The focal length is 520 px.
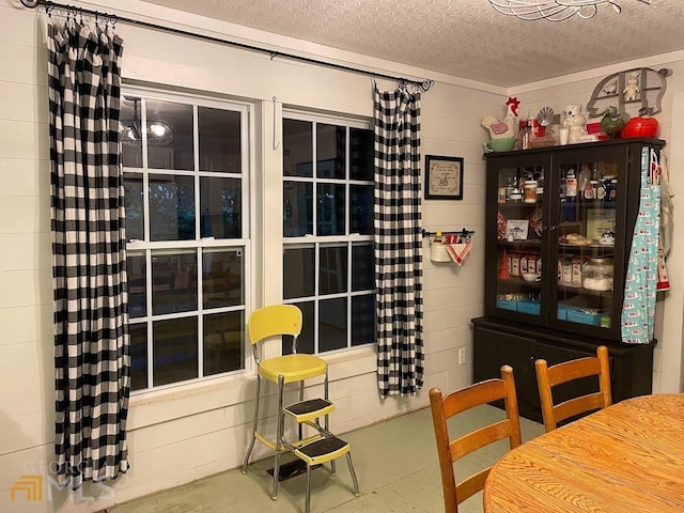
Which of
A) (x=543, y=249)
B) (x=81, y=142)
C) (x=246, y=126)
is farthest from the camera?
(x=543, y=249)

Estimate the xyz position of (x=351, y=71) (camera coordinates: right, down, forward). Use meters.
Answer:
(0.06, -1.14, 3.22)

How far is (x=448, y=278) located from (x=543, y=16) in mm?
1903

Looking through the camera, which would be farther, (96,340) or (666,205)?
(666,205)

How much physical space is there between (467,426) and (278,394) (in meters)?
1.40

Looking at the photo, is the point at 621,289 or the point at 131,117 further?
the point at 621,289

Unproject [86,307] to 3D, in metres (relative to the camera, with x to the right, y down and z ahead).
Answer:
(-1.13, 0.22, 2.31)

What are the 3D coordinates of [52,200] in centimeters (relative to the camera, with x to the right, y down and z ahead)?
(-125, -24, 226)

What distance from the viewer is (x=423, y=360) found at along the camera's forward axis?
12.0ft

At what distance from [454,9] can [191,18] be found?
4.28 ft

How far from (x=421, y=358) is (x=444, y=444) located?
2122 mm

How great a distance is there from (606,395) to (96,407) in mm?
2156

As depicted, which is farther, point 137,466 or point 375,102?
point 375,102

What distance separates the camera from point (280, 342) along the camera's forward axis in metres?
3.06

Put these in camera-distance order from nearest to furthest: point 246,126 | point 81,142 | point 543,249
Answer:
point 81,142, point 246,126, point 543,249

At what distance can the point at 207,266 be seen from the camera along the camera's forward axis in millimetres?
2906

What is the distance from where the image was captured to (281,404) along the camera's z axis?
2.65 m

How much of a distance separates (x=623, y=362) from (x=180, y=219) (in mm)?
2706

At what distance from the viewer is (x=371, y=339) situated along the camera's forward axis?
3.64m

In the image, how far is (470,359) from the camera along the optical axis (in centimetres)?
412

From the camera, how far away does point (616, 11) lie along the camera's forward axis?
2.58m

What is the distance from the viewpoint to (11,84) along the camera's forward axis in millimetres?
2205

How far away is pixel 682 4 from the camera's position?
8.25ft
